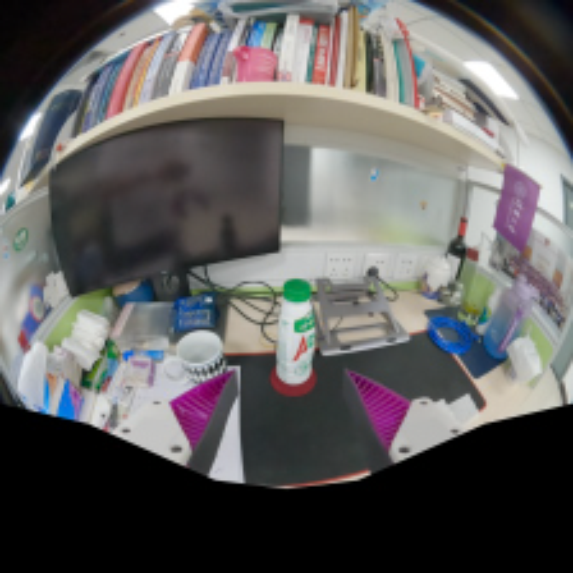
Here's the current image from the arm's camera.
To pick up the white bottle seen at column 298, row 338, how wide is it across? Around 50 millimeters
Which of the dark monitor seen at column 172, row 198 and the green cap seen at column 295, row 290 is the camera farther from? The dark monitor
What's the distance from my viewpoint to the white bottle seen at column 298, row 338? Around 329 millimeters
